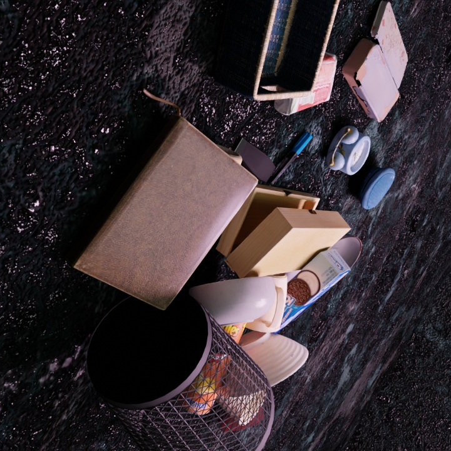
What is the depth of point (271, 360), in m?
1.020
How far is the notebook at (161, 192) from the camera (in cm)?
68.3
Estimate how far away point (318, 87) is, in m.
0.858
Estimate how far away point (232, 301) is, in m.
0.863
